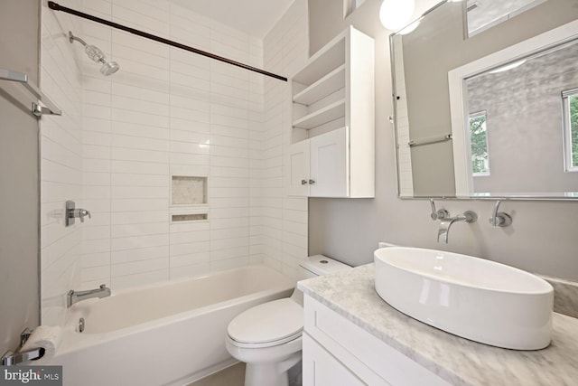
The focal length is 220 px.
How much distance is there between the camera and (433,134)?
1066 millimetres

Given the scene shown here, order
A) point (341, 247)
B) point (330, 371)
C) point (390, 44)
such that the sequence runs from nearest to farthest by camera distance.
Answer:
point (330, 371)
point (390, 44)
point (341, 247)

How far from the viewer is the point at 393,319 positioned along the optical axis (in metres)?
0.64

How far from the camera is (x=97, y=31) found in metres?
1.77

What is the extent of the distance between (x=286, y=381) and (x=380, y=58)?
6.52 ft

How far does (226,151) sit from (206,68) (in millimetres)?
836

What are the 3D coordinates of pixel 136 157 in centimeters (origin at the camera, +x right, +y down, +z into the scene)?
(-132, -30, 191)

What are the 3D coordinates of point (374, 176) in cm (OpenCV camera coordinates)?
(52, -10, 134)

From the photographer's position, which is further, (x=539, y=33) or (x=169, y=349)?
(x=169, y=349)

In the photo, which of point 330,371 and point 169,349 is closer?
point 330,371

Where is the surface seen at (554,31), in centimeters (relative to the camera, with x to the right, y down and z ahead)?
(88, -54, 73)

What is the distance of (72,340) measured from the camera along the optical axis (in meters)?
1.19

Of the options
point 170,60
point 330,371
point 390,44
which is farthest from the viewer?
point 170,60

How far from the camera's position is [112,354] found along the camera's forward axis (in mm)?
1217

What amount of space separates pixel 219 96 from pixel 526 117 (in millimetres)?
2283

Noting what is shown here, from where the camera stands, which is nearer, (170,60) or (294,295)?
(294,295)

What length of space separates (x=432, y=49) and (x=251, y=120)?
1.79 m

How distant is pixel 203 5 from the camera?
2.05 meters

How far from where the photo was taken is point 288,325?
4.26 ft

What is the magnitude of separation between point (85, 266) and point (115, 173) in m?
0.76

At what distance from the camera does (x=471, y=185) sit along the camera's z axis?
916mm

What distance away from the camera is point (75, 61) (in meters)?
1.60

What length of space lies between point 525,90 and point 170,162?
231 cm
